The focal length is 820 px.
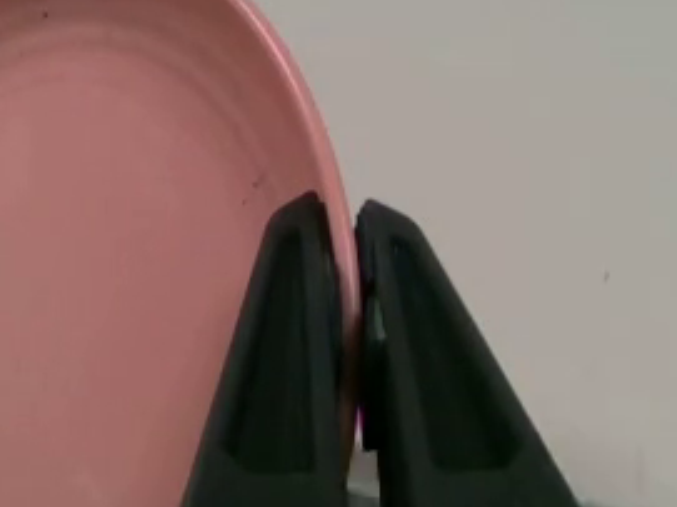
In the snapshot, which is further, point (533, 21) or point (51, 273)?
point (533, 21)

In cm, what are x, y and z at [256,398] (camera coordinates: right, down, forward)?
(-0.9, 1.6, 8.7)

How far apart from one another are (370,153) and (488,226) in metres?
0.081

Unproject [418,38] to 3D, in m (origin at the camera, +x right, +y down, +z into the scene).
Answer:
(0.046, -0.128, 0.492)

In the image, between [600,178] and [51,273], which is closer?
[51,273]

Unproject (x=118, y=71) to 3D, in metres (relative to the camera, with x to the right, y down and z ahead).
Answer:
(-0.042, -0.035, 0.152)

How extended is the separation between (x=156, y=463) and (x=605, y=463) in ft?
0.446

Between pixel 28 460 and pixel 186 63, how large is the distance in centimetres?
8.1

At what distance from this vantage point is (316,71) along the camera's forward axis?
1.547 feet

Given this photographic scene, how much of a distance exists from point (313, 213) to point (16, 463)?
3.31 inches

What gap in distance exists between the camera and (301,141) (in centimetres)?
12.1

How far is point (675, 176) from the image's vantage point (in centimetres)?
34.0

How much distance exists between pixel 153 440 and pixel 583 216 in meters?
0.227

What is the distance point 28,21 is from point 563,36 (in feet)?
1.237

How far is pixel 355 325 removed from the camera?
4.17 inches

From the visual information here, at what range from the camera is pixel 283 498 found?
0.248 ft

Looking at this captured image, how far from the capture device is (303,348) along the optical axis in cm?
9.4

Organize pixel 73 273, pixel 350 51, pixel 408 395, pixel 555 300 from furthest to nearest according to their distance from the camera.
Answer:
1. pixel 350 51
2. pixel 555 300
3. pixel 73 273
4. pixel 408 395

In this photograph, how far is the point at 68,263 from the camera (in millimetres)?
154

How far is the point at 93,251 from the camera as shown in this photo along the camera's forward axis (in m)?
0.152

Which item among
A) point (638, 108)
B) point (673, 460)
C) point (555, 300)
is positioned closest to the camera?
point (673, 460)

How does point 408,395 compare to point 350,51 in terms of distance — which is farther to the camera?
point 350,51

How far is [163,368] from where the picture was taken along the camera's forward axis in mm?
142
